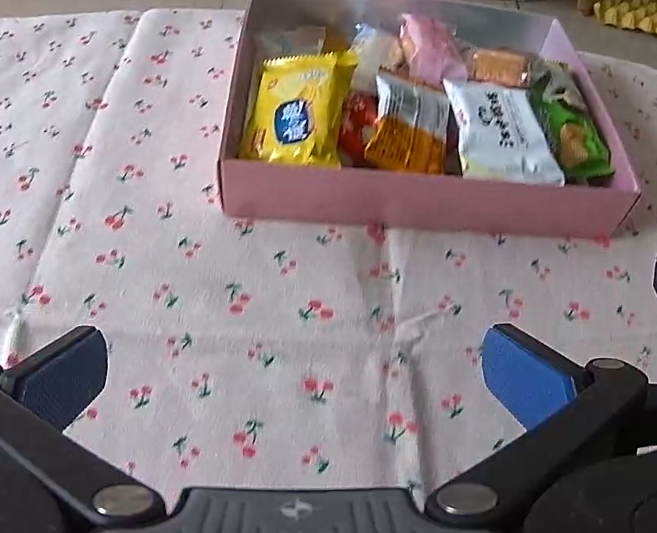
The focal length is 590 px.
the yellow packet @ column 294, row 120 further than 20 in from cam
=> nope
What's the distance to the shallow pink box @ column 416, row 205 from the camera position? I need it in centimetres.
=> 32.1 cm
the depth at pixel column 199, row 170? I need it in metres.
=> 0.350 m
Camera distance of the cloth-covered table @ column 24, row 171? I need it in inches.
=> 13.3 in
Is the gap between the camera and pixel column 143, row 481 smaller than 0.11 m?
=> nope
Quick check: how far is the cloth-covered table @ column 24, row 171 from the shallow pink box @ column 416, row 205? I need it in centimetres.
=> 24.8 cm
